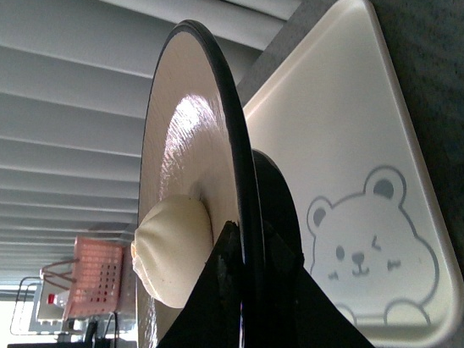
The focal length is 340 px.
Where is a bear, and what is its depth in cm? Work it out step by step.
Pixel: (376, 269)
Opposite edges: (345, 197), (395, 319)
Apparent size = √((395 - 345)² + (319 - 197)²) = 132 px
True size ≈ 8.5 cm
Depth = focal length × true size / apparent size = 340 × 8.5 / 132 = 21.9 cm
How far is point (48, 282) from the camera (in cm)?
113.7
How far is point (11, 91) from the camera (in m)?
0.503
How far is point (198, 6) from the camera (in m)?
0.351
